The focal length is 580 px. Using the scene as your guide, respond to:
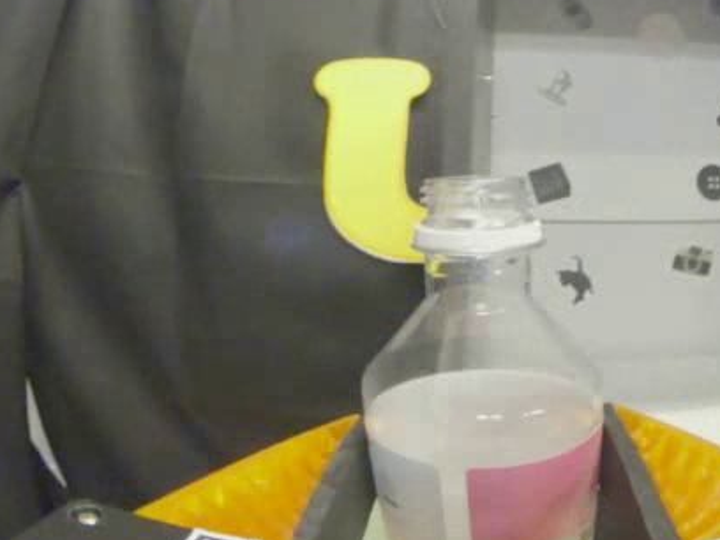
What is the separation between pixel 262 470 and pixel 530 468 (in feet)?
0.18

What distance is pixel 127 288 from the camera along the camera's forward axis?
965 mm

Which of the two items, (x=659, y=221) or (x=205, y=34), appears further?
(x=205, y=34)

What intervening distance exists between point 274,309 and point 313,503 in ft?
2.68

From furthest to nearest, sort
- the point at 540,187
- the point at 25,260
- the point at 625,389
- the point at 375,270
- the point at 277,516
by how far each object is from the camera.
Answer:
the point at 25,260 > the point at 375,270 > the point at 540,187 > the point at 625,389 > the point at 277,516

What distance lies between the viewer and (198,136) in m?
0.92

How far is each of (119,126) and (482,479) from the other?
100.4cm

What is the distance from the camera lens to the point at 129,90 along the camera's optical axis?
935 millimetres

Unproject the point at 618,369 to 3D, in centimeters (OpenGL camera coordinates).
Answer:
(27.1, -13.7, -56.8)

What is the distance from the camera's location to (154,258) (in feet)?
3.11

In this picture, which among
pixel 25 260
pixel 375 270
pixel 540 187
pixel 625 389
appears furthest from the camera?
pixel 25 260

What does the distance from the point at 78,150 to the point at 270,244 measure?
434 millimetres

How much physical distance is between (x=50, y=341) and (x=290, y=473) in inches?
42.84

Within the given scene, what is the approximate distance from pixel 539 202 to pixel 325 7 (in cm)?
57.6

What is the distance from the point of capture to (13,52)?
0.88m

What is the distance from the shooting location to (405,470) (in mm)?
117

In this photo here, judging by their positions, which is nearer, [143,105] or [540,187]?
[540,187]

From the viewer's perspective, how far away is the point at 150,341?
0.98 m

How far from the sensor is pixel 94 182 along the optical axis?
0.95m

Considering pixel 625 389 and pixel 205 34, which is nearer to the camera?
pixel 625 389

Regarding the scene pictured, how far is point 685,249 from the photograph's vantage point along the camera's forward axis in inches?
22.29

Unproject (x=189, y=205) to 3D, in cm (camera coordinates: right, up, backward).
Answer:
(-29.0, 10.9, -92.5)

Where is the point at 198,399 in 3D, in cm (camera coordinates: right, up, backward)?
(-29.5, -27.6, -97.7)
